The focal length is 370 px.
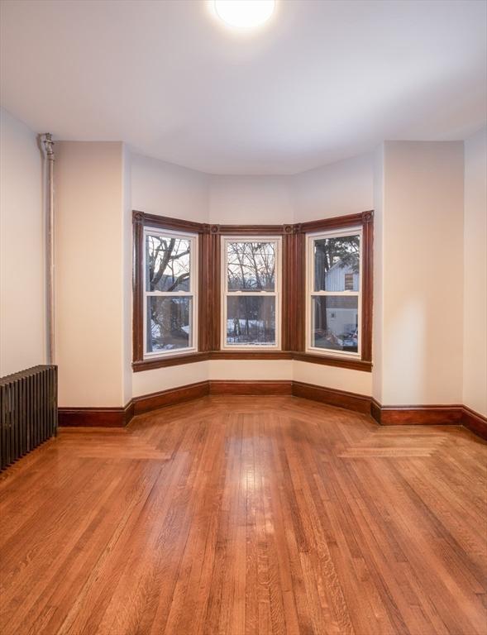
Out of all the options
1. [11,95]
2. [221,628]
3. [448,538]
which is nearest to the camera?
[221,628]

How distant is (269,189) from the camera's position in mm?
4742

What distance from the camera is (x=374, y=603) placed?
1579 mm

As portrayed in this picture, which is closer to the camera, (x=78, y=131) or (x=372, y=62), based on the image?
(x=372, y=62)

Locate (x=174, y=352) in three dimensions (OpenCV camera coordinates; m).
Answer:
(-0.85, 0.43, 4.53)

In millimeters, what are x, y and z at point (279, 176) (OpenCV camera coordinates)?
(468, -1812, 4715)

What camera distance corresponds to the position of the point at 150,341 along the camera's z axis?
4340 mm

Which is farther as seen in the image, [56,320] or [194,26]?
[56,320]

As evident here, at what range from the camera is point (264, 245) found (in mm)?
4895

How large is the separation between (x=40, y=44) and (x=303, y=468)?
340 cm

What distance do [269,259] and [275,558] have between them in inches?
144

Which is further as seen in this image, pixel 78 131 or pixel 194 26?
pixel 78 131

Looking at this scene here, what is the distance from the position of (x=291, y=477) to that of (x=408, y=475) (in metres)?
0.88

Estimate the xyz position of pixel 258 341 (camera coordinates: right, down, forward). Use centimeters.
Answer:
(20, 32, 494)

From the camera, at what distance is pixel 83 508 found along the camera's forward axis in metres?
2.30

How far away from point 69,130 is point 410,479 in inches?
163

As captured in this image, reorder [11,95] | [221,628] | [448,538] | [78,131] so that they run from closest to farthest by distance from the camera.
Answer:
[221,628]
[448,538]
[11,95]
[78,131]

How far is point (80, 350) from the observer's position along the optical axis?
3.73 meters

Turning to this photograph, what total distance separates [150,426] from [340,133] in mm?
3457

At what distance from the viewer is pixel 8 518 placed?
86.2 inches

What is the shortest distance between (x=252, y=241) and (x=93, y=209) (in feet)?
6.62

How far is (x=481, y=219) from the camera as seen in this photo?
11.5 feet

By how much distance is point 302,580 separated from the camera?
5.61 feet
